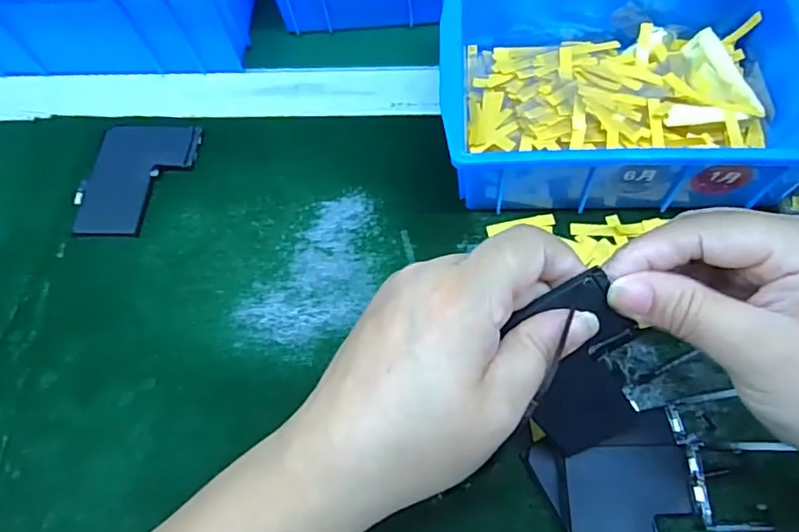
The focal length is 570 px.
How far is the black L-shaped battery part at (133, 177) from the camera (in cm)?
34.6
